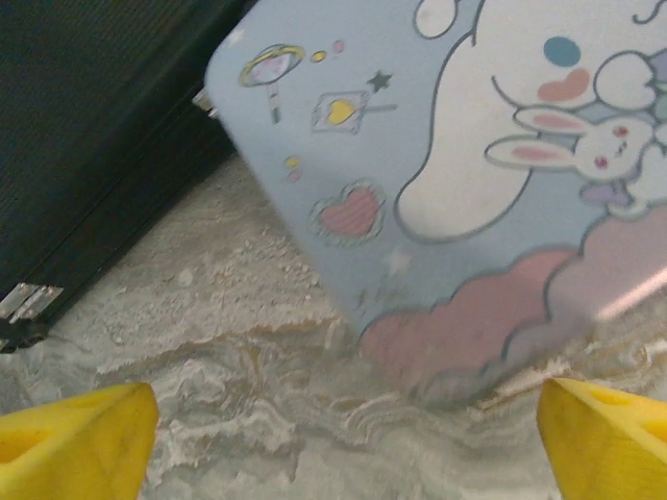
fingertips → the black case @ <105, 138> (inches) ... 6.1
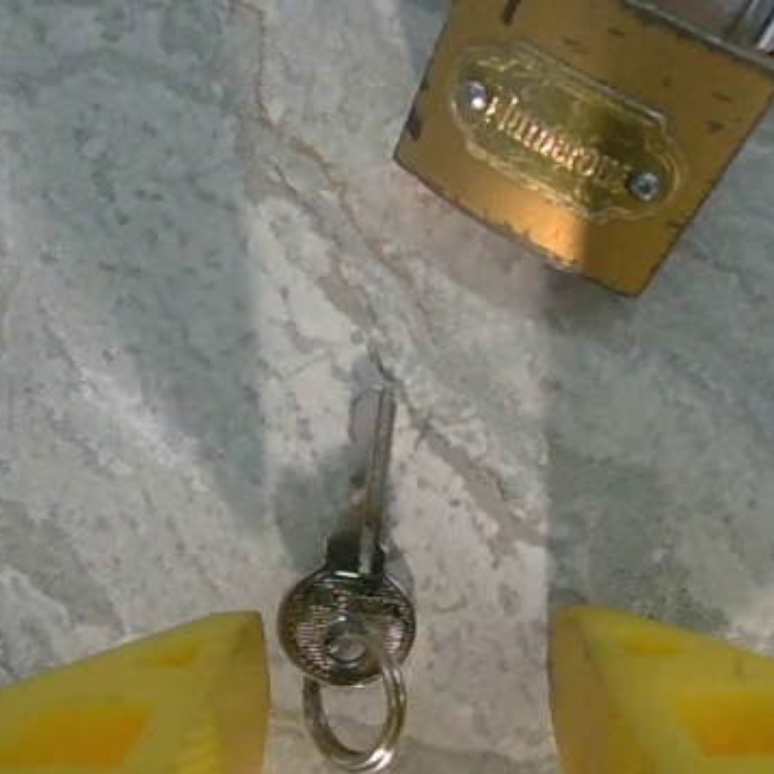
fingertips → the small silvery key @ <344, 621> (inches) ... 0.3
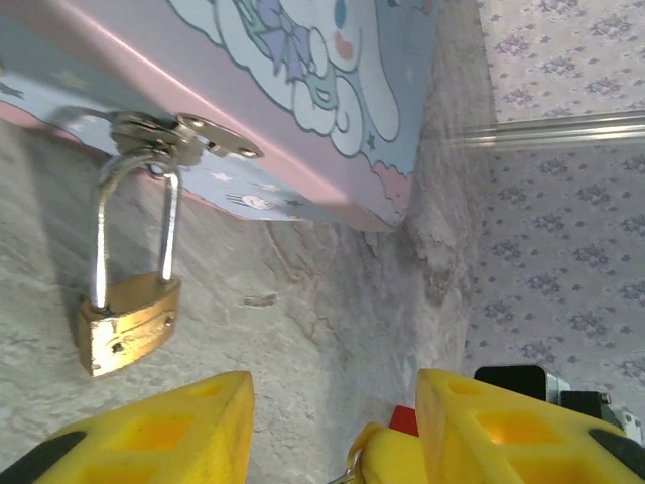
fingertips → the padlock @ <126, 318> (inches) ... 2.5
